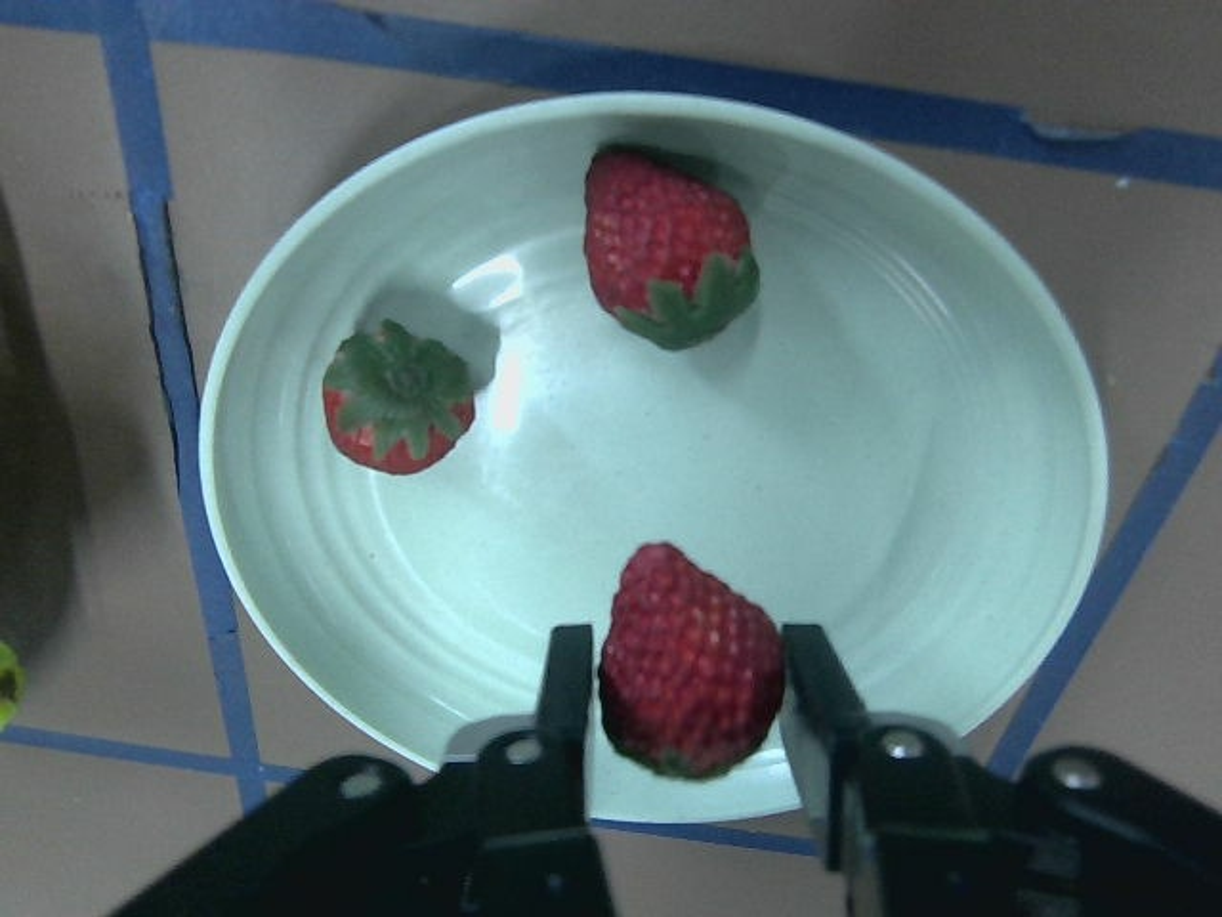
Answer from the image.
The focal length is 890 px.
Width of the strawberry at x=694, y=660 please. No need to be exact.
About 0.03 m.
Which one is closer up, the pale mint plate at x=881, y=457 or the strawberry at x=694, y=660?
The strawberry.
